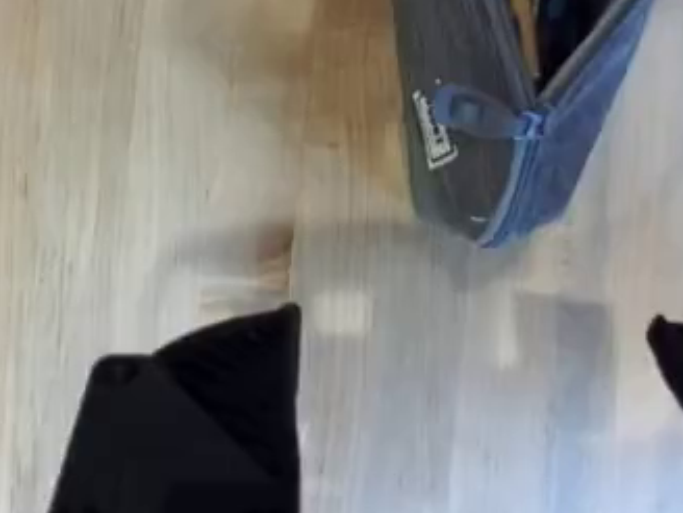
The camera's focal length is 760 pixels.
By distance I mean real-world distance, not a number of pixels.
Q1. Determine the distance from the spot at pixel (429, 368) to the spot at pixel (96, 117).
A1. 22.2 centimeters

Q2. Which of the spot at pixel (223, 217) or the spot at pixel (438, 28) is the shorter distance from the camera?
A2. the spot at pixel (438, 28)

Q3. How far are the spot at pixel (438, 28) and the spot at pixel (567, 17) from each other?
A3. 6.4 centimeters

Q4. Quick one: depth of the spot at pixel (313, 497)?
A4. 39.3 centimeters

